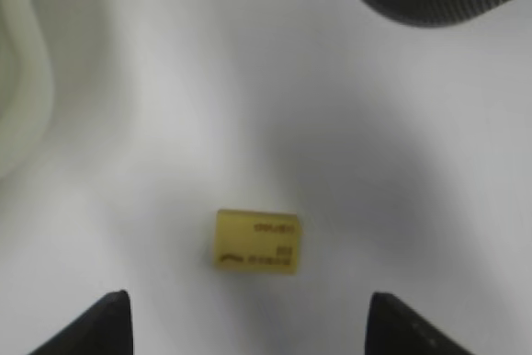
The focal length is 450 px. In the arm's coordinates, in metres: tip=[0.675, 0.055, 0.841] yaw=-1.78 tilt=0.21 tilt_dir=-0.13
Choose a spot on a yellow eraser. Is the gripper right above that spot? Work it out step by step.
Yellow eraser: pixel (254, 241)
Spot straight below the gripper: (247, 266)
Offset right in the image ≈ 0.003 m
Offset up in the image ≈ 0.010 m
Image right, in the arm's axes = (cos(yaw), sin(yaw)) = (cos(-1.78), sin(-1.78)) = (-0.208, -0.978)
Image up, in the arm's axes = (-sin(yaw), cos(yaw)) = (0.978, -0.208)
Move = offset right × image right + offset up × image up = 0.003 × (-0.208, -0.978) + 0.010 × (0.978, -0.208) = (0.009, -0.005) m
Goal = tip + move = (0.675, 0.055) + (0.009, -0.005) = (0.684, 0.050) m
Length of the move = √(0.009² + (-0.005)²) = 0.010 m
Lined up (within 0.02 m)? 0.010 < 0.02, so yes
